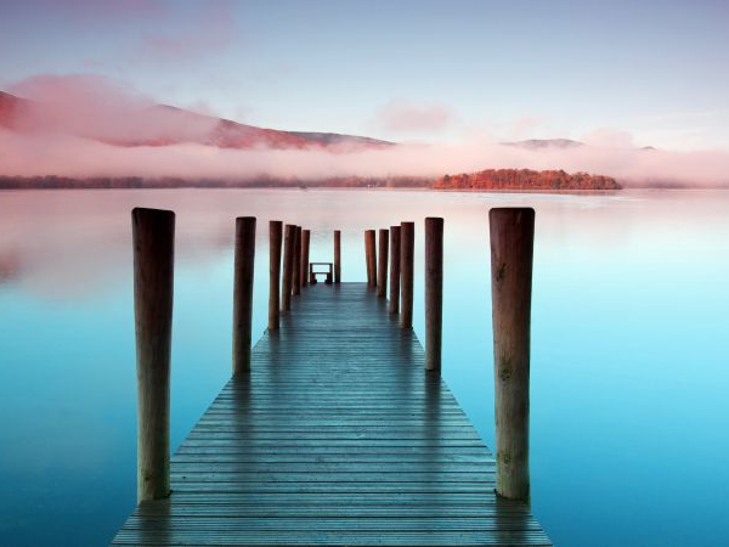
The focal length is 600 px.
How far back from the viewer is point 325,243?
3780cm

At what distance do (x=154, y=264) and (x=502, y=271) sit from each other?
77.0 inches

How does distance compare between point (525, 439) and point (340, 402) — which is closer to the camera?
point (525, 439)

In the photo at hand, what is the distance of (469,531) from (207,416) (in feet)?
8.31

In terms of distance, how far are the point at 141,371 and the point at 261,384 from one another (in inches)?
103

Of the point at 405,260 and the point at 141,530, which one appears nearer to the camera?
the point at 141,530

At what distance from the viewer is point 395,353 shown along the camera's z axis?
7.35 meters

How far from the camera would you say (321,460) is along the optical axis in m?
4.00

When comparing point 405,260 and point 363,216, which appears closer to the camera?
point 405,260

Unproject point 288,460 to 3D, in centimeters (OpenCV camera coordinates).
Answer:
(-51, 126, 400)

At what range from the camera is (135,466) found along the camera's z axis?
31.7 feet

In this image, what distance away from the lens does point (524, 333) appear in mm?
3491

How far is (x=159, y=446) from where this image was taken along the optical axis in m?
3.38

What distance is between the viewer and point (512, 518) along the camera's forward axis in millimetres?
3270

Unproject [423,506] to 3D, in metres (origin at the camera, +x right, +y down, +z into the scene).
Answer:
(0.33, 1.31, 3.37)

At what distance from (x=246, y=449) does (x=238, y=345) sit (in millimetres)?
2187

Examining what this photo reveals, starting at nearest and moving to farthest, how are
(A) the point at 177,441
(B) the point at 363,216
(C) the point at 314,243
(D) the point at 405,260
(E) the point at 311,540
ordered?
(E) the point at 311,540
(D) the point at 405,260
(A) the point at 177,441
(C) the point at 314,243
(B) the point at 363,216

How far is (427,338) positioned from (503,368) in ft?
9.84

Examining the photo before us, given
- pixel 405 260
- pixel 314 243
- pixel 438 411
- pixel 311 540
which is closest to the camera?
pixel 311 540

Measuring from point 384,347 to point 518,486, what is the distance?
14.0ft

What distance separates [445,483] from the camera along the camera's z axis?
3687mm

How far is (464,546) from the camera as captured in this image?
2993 mm

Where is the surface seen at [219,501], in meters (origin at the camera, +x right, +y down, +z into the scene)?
(-0.83, 1.30, 3.37)
